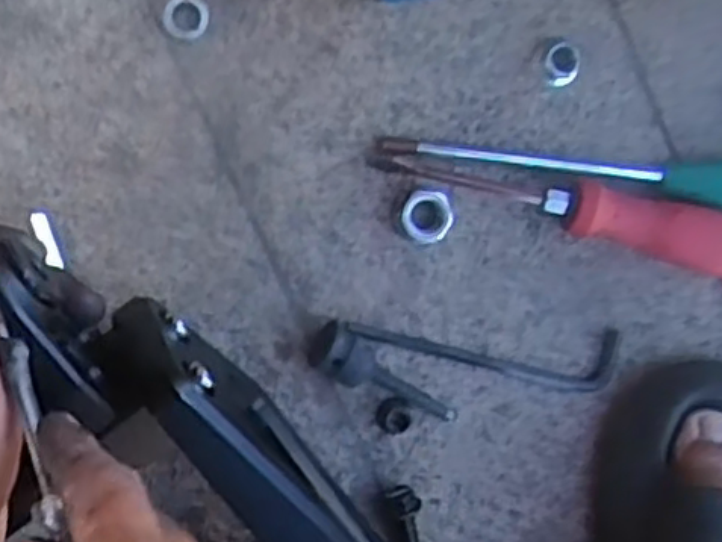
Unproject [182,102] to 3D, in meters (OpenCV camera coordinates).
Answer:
(-0.083, -0.078, 0.444)

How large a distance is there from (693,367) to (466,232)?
13.3 cm

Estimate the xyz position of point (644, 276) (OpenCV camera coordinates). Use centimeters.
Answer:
(14.1, 0.3, 48.2)

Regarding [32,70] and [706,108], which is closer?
[32,70]

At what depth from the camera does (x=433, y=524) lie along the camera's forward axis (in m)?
0.48

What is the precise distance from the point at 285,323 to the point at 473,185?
0.11 metres

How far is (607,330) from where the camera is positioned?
1.570ft

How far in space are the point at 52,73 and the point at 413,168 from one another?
0.564ft

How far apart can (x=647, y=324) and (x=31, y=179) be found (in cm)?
30.6

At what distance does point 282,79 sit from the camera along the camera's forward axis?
44.9 centimetres

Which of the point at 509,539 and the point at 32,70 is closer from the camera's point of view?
the point at 32,70

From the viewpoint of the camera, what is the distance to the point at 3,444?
302 millimetres

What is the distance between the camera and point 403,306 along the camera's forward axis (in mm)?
466

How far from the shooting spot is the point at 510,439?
0.48m

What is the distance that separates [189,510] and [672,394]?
24.0 centimetres

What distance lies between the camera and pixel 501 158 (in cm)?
45.9

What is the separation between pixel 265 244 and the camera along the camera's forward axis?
1.495ft

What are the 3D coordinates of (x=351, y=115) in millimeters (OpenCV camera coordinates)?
(-4, -74, 455)

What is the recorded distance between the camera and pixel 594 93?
1.543 feet

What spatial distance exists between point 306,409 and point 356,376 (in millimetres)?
37
